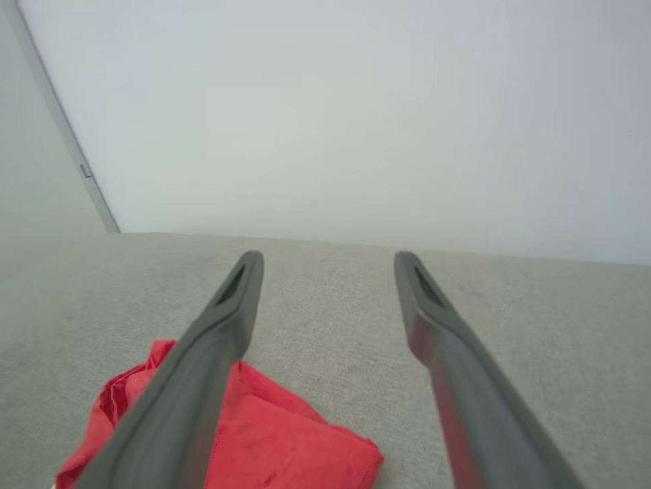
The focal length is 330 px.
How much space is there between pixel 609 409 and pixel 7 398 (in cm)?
51.5

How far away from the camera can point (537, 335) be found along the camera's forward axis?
0.954ft

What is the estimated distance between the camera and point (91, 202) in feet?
3.042

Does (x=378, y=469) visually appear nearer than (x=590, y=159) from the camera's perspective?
Yes

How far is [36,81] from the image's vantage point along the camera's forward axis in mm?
779

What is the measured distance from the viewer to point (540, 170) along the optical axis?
50.5cm

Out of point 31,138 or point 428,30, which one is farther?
point 31,138

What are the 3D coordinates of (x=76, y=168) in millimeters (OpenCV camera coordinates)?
(-683, -208, 885)

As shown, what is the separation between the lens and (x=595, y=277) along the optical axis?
370 millimetres

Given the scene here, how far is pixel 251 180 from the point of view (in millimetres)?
717

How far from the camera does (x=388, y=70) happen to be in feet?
1.706

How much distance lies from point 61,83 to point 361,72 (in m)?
0.788

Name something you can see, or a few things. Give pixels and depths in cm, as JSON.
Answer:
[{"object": "garment", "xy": [283, 441], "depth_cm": 19.6}]

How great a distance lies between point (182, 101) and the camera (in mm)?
695

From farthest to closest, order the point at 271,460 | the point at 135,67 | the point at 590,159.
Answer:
the point at 135,67 > the point at 590,159 > the point at 271,460

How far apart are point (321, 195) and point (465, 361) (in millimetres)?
610

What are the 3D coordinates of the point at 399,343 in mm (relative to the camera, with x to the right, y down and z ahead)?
(66, 89, 300)

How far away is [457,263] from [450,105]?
0.840 ft
